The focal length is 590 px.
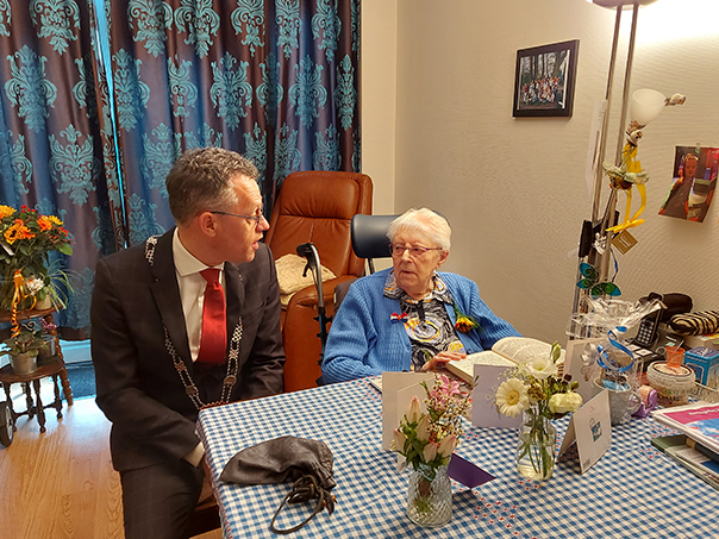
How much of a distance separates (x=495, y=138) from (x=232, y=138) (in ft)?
5.47

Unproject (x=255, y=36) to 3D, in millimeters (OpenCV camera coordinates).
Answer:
(-611, -1368, 3481)

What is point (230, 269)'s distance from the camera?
180cm

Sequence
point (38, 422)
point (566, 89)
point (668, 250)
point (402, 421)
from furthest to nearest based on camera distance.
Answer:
point (38, 422), point (566, 89), point (668, 250), point (402, 421)

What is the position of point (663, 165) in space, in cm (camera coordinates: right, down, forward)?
(98, -33, 190)

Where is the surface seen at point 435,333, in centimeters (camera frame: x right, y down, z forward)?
(26, 22, 200)

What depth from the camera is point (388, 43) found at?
146 inches

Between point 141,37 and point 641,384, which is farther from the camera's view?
point 141,37

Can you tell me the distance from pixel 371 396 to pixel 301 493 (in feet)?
1.49

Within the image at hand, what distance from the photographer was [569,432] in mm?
1178

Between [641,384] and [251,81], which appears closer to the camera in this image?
[641,384]

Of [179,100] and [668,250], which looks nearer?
[668,250]

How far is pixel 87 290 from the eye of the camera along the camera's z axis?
11.4ft

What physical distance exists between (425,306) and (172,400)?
88 centimetres

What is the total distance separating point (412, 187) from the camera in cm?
364

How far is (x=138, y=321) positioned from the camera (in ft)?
5.38

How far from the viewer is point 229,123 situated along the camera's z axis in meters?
3.57

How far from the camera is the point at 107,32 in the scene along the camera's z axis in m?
3.27

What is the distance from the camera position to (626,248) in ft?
5.00

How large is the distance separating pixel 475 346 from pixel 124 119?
244 centimetres

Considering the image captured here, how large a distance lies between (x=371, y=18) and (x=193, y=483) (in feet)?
9.85

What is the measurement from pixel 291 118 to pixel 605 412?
2846 millimetres

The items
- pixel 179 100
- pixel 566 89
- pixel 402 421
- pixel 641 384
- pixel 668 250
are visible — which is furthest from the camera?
pixel 179 100
